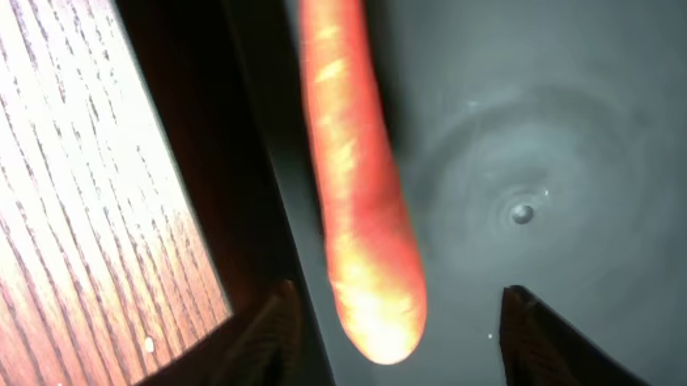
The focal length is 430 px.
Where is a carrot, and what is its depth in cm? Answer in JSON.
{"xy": [377, 276], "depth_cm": 11.4}
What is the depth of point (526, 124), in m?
0.144
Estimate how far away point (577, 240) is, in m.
0.162
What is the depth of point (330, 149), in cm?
11.5
